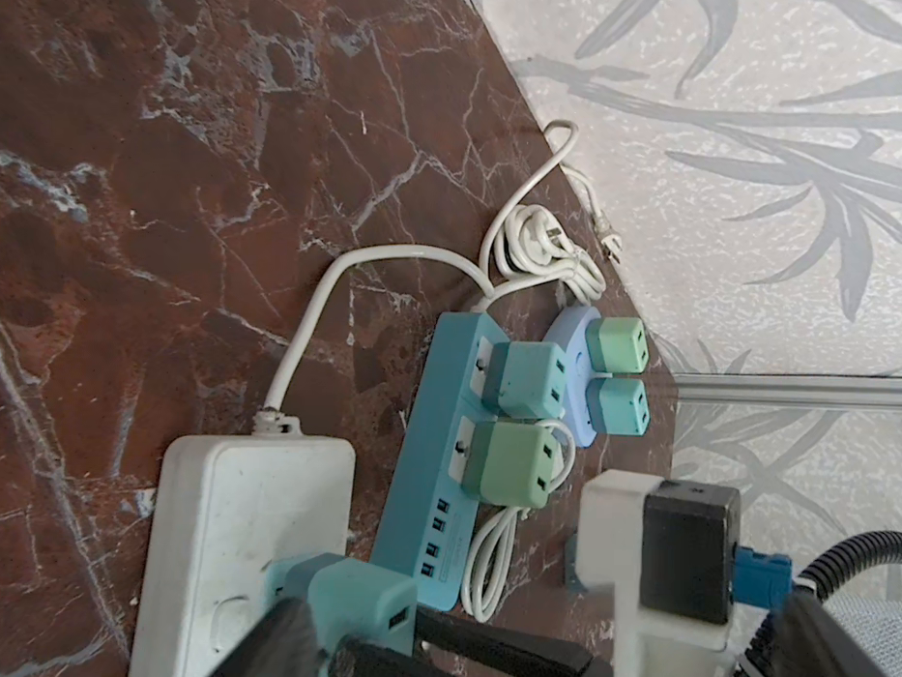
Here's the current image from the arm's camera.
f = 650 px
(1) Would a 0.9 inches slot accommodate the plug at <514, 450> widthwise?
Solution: No
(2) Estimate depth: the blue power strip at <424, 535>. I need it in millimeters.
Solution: 349 millimeters
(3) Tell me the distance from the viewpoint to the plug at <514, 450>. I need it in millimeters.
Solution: 380 millimeters
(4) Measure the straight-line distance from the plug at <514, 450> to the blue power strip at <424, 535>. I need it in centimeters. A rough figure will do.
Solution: 7 centimeters
